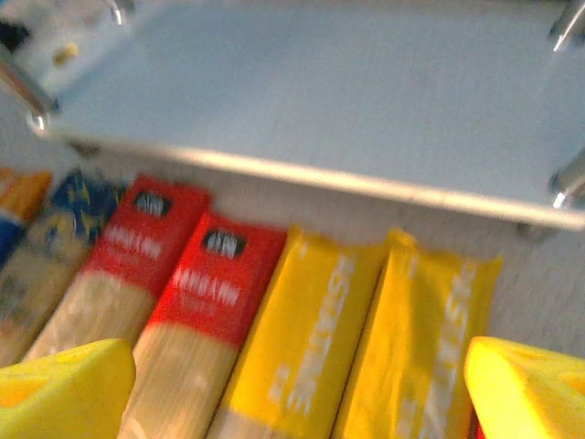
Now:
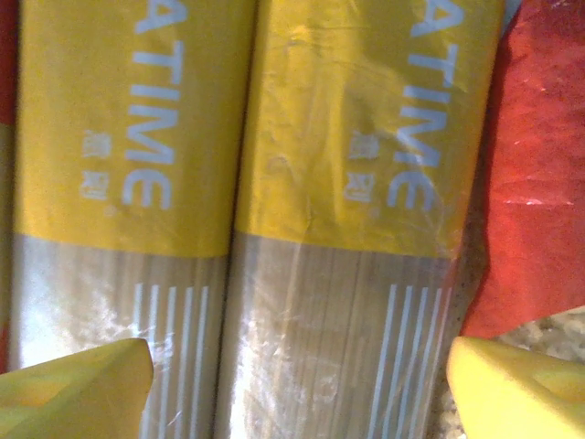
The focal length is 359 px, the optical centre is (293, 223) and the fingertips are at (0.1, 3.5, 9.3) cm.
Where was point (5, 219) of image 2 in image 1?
[217, 398]
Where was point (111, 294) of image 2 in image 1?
out of view
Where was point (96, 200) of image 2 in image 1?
[273, 401]
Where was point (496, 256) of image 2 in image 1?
out of view
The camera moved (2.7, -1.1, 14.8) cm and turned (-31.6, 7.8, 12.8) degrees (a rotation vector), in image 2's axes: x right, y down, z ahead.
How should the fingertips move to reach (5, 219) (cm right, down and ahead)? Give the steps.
In image 1: (217, 398)
Lens distortion: small
With the camera's turn undone = (217, 398) rotated by (31.6, -7.8, -12.8) degrees = (192, 207)
Parallax in x = 192 - 5 = 187 px
Pixels from centre = 192 - 293 = -101 px
Depth = (focal length × move right - pixels from centre × move ahead) / parallax = (359 × 2.7 - (-101) × 14.8) / 187 = (969.3 - (-1494.8)) / 187 = 2464.1 / 187 = 13.2 cm
Right of the camera = (x - centre x) × depth / focal length = (5 - 293) × 13.2 / 359 = -10.6 cm
Down from the camera = (y - centre y) × depth / focal length = (219 - 223) × 13.2 / 359 = -0.1 cm
Offset = (right, down, depth) - fingertips = (-10.6, -0.1, 13.2) - (0.1, 3.5, 9.3) = (-10.7, -3.6, 3.9) cm
Between the fingers? no
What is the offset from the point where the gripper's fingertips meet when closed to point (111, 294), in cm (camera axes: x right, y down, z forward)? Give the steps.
In image 1: out of view, so can't triangulate
Depth by eye ≈ 12.1 cm
Right of the camera = (x - centre x) × depth / focal length = (111 - 293) × 12.1 / 359 = -6.1 cm
Down from the camera = (y - centre y) × depth / focal length = (294 - 223) × 12.1 / 359 = 2.4 cm
Offset = (right, down, depth) - fingertips = (-6.1, 2.4, 12.1) - (0.1, 3.5, 9.3) = (-6.2, -1.1, 2.8) cm
Between the fingers? no
